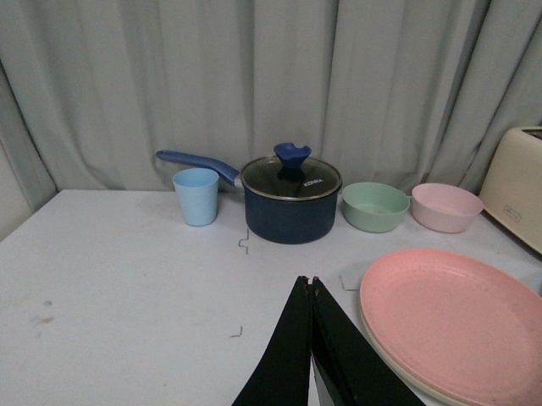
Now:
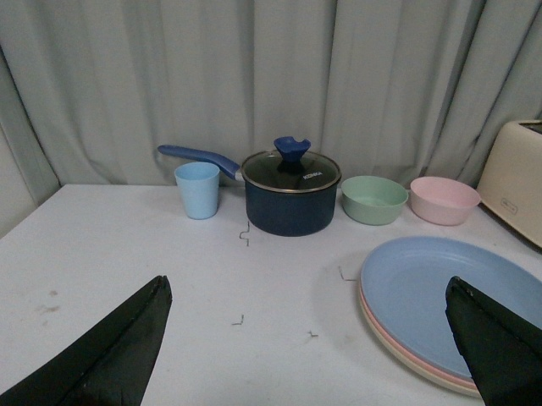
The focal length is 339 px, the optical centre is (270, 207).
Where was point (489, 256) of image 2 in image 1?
[492, 266]
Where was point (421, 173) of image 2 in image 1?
[422, 180]
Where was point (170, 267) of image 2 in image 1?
[168, 276]
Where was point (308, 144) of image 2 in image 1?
[309, 150]
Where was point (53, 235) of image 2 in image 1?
[49, 242]
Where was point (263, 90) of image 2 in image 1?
[263, 96]
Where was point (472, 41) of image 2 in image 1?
[474, 47]
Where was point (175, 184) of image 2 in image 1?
[174, 190]
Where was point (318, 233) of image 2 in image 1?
[318, 240]
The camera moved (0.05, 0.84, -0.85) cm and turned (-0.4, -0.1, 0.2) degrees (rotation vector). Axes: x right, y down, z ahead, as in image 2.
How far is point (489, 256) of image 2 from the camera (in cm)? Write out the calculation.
Same point in image 1: (492, 266)
Lens distortion: small
Corrected for the turn = (492, 266) rotated by (0.4, 0.1, -0.2) degrees = (493, 263)
Shift in y = 263 − 256 = 7 px, too small to triangulate
Depth ≈ 46.4 cm
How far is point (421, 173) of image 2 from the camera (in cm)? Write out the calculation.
Same point in image 1: (422, 180)
Lens distortion: small
Corrected for the turn = (422, 180) rotated by (0.4, 0.1, -0.2) degrees = (423, 177)
Shift in y = 177 − 173 = 4 px, too small to triangulate
Depth ≈ 68.5 cm
